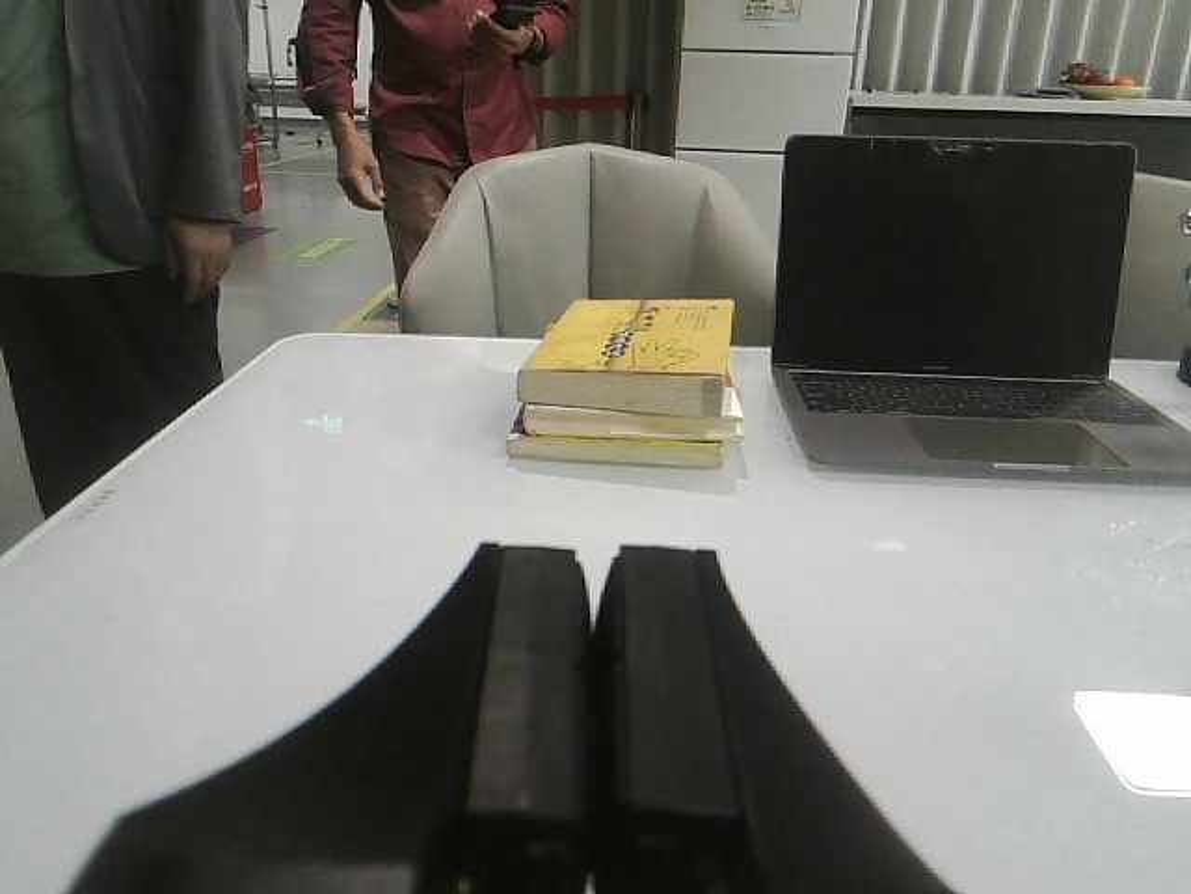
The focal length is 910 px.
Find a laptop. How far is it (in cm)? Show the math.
Position in the image: (950, 269)
Edge pixels: (776, 298), (1115, 312)
Size in the image = √((1115 − 776)² + (312 − 298)²) = 339 px
Actual size ≈ 29.6 cm
Depth = focal length × actual size / size in the image = 910 × 29.6 / 339 = 79.5 cm
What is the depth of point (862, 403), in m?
0.751
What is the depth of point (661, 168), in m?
1.193
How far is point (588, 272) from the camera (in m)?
1.219
